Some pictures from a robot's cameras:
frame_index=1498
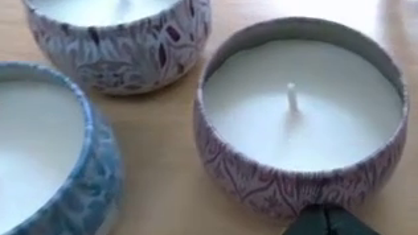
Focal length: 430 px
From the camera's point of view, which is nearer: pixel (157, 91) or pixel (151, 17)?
pixel (151, 17)
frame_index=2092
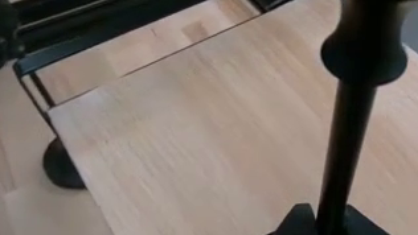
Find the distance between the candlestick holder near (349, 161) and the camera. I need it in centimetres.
7.6 cm
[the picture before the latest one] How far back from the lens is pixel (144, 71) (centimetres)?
14.3 cm
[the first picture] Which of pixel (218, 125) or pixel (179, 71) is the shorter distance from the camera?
pixel (218, 125)
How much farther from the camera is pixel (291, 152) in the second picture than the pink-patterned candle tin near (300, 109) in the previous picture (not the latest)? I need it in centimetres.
8.8 cm
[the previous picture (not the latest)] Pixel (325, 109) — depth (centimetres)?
11.9 cm
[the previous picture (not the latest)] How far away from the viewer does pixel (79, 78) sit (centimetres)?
14.8 cm
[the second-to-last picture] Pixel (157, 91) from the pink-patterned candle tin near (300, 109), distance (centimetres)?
6.4 cm
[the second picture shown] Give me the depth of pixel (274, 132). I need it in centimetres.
21.7 cm
